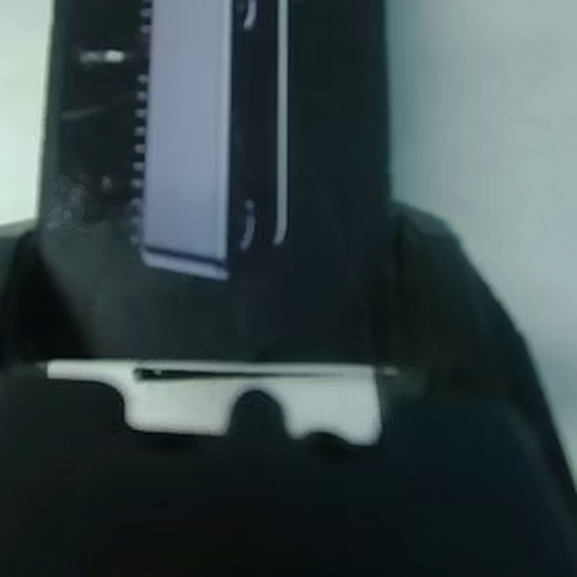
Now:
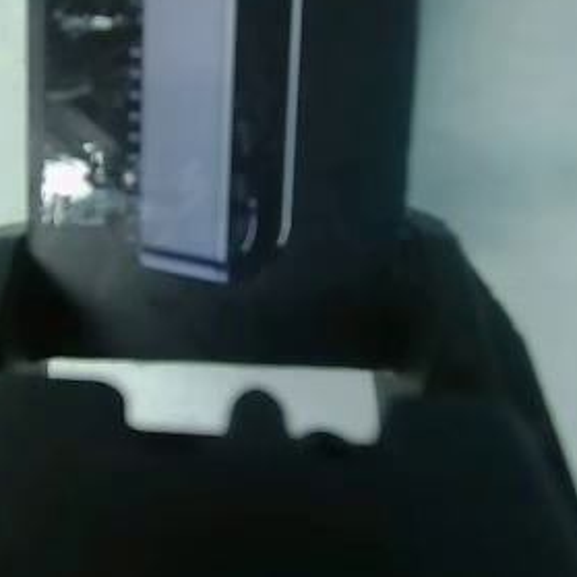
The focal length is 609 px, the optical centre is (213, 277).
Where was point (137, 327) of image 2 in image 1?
moved
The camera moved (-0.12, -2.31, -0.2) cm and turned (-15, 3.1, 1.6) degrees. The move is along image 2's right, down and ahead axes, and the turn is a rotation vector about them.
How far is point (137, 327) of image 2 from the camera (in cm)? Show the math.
In image 1: it moved, so can't triangulate
Depth by eye ≈ 9.9 cm
